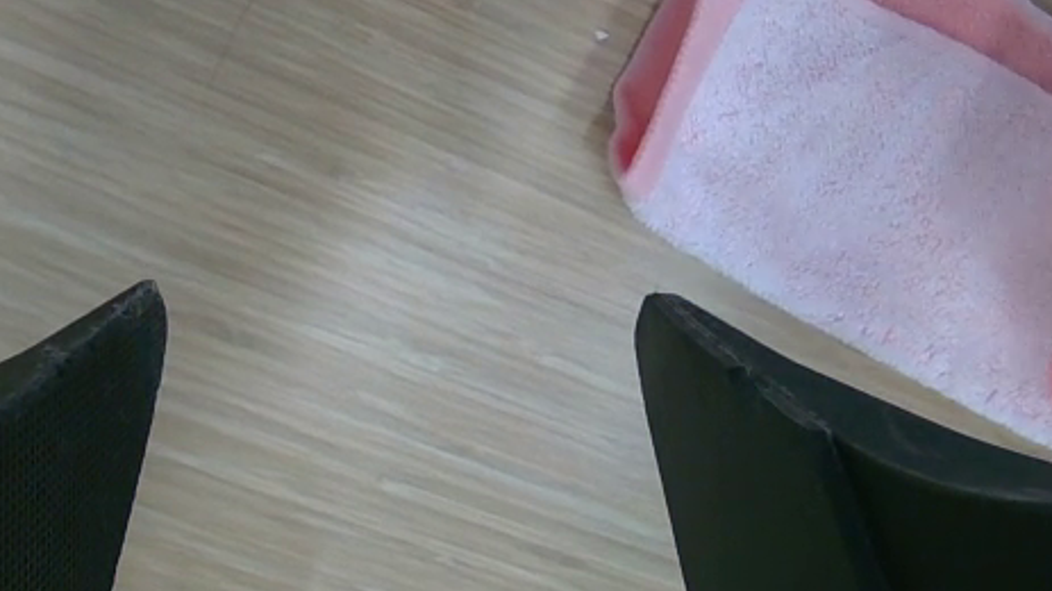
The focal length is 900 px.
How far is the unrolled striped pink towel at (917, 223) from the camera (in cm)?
31.3
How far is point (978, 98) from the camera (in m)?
0.311
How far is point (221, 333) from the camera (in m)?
0.311
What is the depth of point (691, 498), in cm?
12.3
